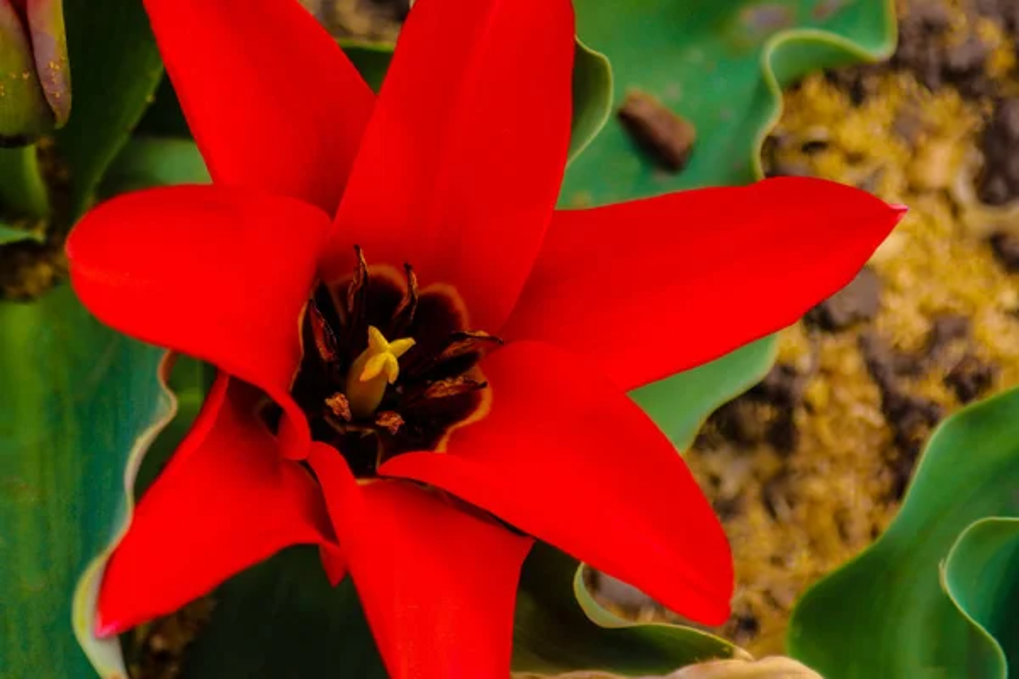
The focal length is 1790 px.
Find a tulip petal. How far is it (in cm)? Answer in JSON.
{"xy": [693, 270], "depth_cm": 21.6}
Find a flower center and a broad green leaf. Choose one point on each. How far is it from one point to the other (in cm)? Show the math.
Flower center: pixel (388, 365), depth ≈ 22.2 cm
Broad green leaf: pixel (177, 403), depth ≈ 23.2 cm
Gap across the image ≈ 2.8 cm
Depth gap = 23.2 - 22.2 = 1.0 cm
Distance = √(gap across the image² + depth gap²) = √(2.8² + 1.0²) = 3.0 cm
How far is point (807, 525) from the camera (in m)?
0.333
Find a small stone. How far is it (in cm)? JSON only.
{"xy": [658, 129], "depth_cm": 29.8}
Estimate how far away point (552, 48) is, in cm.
21.4
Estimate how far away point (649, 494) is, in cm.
20.6
